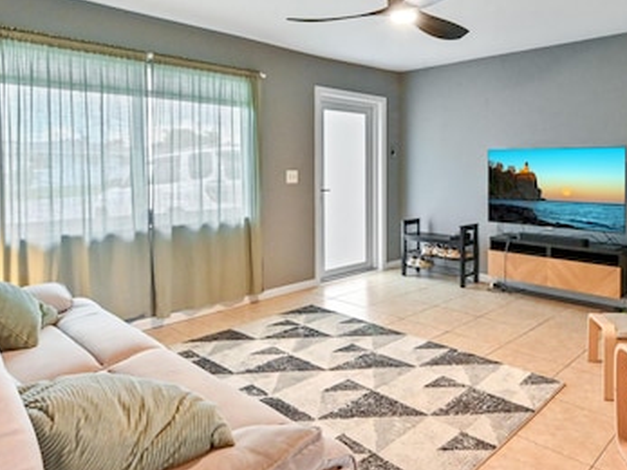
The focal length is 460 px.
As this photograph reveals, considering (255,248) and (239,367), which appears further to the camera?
(255,248)

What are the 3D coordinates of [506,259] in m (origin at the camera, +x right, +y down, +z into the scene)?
(1.86, 0.23, 4.23)

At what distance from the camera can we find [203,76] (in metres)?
3.87

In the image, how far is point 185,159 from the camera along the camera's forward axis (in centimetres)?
390

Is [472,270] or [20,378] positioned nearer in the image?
[20,378]

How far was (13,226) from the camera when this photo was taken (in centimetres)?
328

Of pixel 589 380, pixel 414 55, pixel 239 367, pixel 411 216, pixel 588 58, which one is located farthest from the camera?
pixel 411 216

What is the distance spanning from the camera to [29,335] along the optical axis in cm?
231

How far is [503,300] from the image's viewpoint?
4120 millimetres

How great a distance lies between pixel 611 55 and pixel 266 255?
142 inches

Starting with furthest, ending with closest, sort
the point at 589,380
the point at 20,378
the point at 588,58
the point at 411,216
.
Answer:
the point at 411,216 → the point at 588,58 → the point at 589,380 → the point at 20,378

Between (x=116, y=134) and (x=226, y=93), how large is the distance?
0.94 meters

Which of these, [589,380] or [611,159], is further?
[611,159]

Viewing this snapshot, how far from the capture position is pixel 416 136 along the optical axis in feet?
17.4

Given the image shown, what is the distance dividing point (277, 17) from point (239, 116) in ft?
3.16

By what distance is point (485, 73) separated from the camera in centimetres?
450

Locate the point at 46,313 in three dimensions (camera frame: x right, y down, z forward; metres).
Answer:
(-1.29, 0.36, 2.62)

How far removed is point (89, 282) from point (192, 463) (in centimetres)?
277

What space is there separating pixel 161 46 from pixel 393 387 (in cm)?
304

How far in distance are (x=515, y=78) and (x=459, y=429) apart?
3.44m

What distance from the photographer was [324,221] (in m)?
5.03

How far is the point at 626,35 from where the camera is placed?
3.40m

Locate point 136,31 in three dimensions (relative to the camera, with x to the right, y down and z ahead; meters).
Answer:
(-1.31, -1.56, 3.62)
